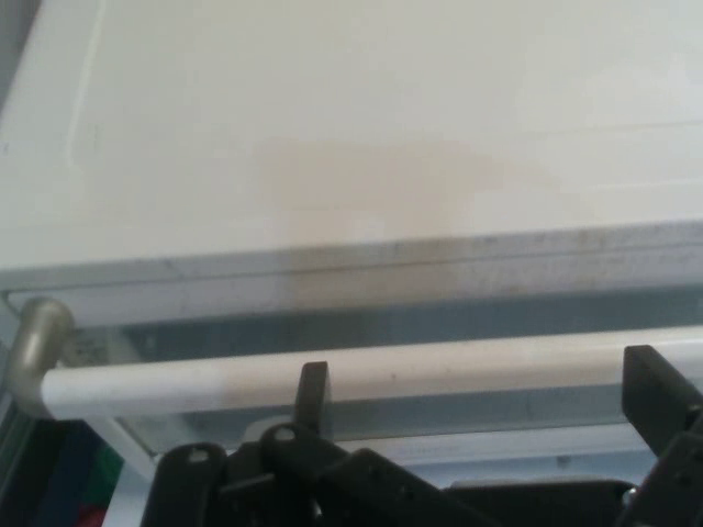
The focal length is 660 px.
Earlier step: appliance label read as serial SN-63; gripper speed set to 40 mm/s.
Input: Is the oven handle at 363,377 more distant from the camera than 200 mm?
Output: Yes.
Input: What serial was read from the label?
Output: SN-63
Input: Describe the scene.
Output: A white appliance-like surface fills the upper part of the view, with a faint brownish patch near its front edge. Below it is a white bar handle with a grey metallic end mount, in front of a greyish panel. Black gripper parts reach in from the bottom, and some dark, colourful things are partly visible at the lower left.
Input: From where the camera is, is pixel 580,354 the more distant one compared to pixel 258,58?
Output: No.
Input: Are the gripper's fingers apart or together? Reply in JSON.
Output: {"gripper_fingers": "apart"}
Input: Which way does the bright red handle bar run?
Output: The handle bar is white, not red, and it runs across the photo from left to right.
